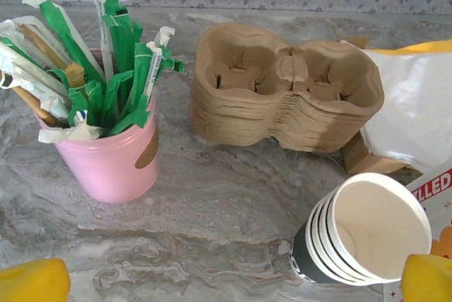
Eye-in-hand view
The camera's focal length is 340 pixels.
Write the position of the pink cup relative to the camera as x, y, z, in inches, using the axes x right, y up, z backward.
(-4.4, -0.7, -13.0)

